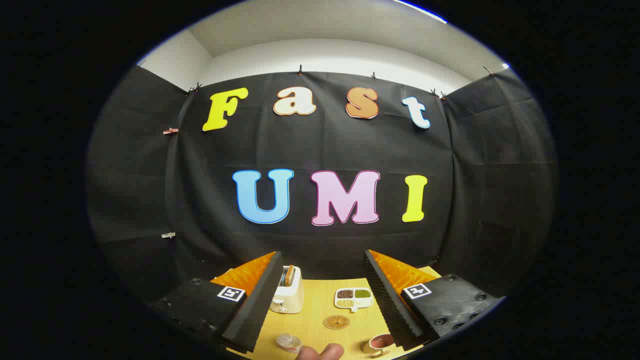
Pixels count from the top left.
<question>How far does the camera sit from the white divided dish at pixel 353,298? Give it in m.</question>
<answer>Its depth is about 0.517 m.</answer>
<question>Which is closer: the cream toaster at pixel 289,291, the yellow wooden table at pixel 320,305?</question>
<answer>The cream toaster, it seems.</answer>
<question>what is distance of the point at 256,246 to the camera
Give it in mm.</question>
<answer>The point at 256,246 sits about 720 mm away.</answer>
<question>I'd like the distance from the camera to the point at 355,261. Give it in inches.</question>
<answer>The camera is 30.3 in from the point at 355,261.</answer>
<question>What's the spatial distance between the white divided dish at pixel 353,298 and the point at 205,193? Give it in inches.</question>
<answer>Looks like 35.4 in.</answer>
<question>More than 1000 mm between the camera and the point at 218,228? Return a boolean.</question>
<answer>False</answer>
